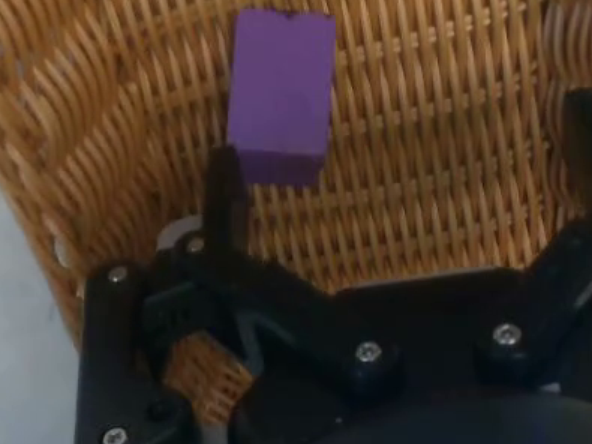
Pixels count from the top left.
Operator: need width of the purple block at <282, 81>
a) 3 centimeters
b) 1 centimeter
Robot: a
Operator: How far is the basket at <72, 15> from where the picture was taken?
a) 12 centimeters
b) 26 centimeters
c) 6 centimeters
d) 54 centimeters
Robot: b
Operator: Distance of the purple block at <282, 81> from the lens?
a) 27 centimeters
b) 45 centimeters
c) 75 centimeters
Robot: a
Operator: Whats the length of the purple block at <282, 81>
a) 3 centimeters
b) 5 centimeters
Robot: b
